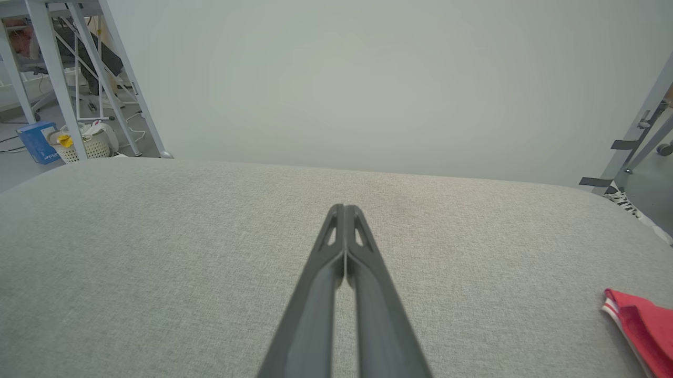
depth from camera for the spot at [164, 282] 23.8 centimeters.
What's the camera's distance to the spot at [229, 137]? 67.2 centimeters.
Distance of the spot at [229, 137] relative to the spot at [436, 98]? 50.6 centimeters.
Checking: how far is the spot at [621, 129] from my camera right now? 43.7 centimeters.
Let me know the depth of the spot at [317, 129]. 59.4 centimeters.
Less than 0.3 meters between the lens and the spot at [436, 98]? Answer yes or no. No.
